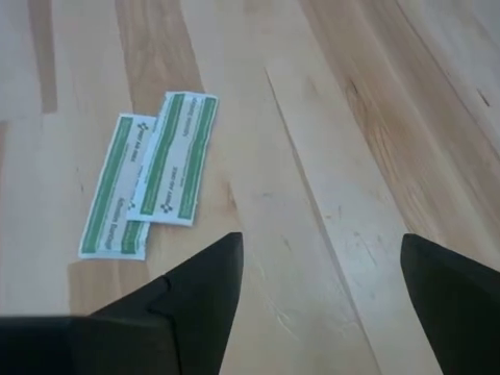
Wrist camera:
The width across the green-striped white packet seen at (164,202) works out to 3.5 centimetres.
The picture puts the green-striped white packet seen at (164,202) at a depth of 18.9 centimetres.
